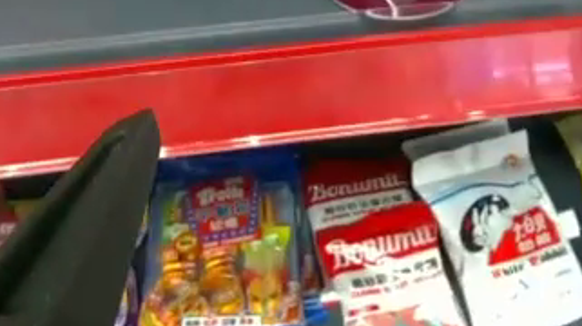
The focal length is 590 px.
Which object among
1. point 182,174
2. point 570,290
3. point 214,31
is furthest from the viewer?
point 182,174

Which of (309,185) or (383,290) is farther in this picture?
(309,185)

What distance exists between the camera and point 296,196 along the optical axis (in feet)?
2.176

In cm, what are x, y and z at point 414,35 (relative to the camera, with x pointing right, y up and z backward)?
(4.8, 5.0, -23.0)

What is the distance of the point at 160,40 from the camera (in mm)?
237

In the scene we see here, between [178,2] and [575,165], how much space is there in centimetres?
58.5

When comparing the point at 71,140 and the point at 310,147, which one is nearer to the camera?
the point at 71,140

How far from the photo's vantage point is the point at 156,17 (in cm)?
24.8

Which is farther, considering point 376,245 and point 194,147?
point 376,245

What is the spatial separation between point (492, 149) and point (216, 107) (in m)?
0.468

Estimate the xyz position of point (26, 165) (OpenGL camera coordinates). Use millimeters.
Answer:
(-104, -1, -246)

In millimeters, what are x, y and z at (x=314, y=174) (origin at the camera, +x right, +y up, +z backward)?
(28, -13, -693)

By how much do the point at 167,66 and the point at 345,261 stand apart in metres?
0.399

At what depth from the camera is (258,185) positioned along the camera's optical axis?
26.03 inches

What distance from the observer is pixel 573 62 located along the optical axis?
237 millimetres

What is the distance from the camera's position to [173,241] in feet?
2.049

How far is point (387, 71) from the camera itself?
0.234 metres

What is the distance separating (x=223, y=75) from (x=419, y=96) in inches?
3.08

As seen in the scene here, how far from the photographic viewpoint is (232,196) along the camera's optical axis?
0.652 metres

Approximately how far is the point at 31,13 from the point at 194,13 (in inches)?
2.70

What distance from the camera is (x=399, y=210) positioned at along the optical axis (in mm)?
626

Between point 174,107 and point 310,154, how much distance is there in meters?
0.478

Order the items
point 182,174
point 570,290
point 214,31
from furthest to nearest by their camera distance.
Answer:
point 182,174, point 570,290, point 214,31
